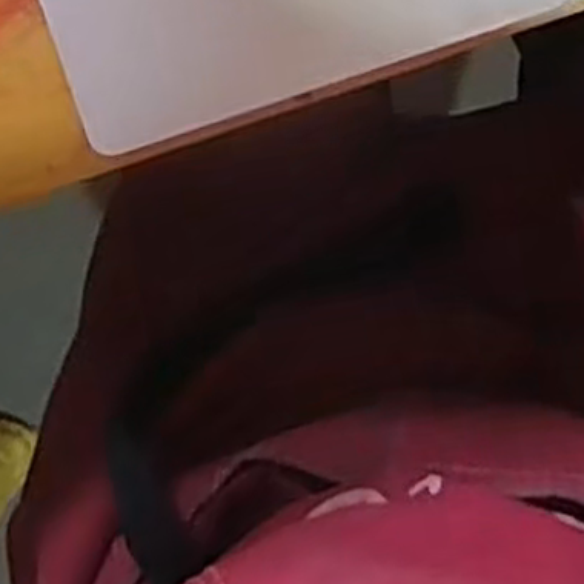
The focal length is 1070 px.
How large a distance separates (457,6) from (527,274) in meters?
0.240

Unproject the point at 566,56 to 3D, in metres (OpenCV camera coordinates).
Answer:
(0.143, -0.123, 0.543)

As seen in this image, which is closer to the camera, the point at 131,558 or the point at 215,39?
the point at 215,39

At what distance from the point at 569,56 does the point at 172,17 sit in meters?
0.254

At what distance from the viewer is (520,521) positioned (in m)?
0.401

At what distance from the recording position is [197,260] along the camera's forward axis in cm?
57.1

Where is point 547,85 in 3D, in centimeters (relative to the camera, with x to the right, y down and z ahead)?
(13.6, -10.9, 55.2)

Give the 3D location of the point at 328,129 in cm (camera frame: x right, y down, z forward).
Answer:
(2.0, -8.8, 57.8)

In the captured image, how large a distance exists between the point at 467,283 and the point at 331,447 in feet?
0.509

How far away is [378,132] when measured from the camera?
57.8cm

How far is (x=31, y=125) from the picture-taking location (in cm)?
38.8

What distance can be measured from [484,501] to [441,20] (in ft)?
0.589

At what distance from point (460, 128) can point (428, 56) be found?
0.672 feet

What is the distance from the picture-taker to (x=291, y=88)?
0.380m

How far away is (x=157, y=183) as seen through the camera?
56.3 centimetres

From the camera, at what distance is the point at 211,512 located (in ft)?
1.532

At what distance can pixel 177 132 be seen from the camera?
1.256 feet

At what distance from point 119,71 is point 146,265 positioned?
7.75 inches

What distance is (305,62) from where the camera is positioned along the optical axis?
0.377m
